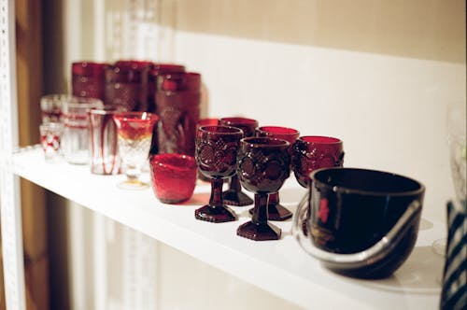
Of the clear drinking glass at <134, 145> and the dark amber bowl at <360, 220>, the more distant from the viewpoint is the clear drinking glass.
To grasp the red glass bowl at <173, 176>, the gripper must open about 6.4 cm.
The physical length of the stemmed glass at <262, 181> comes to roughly 12.1 cm.
